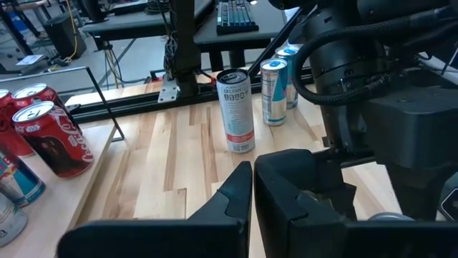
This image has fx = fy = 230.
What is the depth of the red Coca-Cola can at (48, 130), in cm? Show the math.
Real size ≈ 12.8 cm
Edges: (28, 107), (84, 170)
Size in pixels = sqrt((84 - 28)^2 + (170 - 107)^2) = 84 px
Distance from the camera = focal length * real size / size in pixels = 230 * 12.8 / 84 = 35.0 cm
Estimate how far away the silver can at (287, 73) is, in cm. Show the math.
Real size ≈ 14.0 cm
Edges: (287, 46), (287, 108)
Size in pixels = 108 - 46 = 62 px
Distance from the camera = focal length * real size / size in pixels = 230 * 14.0 / 62 = 51.9 cm
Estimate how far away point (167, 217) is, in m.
0.368
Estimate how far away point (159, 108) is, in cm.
62.3
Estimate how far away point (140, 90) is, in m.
0.721
